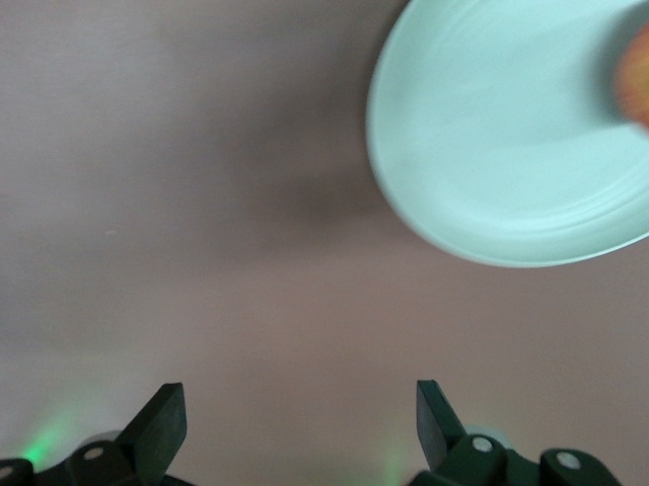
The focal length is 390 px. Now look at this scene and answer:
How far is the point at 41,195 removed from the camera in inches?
15.32

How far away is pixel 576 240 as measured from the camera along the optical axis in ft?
0.957

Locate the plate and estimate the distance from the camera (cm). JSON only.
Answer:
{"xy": [497, 153], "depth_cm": 27.5}

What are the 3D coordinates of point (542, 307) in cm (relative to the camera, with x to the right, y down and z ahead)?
(19.4, 5.7, 35.2)

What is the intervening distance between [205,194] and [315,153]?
11.2cm

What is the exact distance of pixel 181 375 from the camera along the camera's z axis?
529 mm

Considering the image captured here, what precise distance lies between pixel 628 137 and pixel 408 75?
148 millimetres

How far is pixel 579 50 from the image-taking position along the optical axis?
0.231m

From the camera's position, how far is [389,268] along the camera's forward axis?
35.9 centimetres

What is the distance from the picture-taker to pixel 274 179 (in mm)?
328

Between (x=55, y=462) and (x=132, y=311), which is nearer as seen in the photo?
(x=132, y=311)

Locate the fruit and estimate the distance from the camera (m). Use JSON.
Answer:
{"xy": [633, 86], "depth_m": 0.201}

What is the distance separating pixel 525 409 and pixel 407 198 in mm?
307

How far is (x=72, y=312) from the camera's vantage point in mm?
494

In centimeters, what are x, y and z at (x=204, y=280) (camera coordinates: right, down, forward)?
(-13.0, 3.8, 41.4)

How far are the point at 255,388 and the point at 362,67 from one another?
41.5 cm

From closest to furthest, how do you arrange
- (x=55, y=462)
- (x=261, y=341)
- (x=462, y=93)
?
(x=462, y=93)
(x=261, y=341)
(x=55, y=462)

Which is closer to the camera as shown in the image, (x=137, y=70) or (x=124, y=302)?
(x=137, y=70)

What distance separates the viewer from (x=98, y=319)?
0.492 m
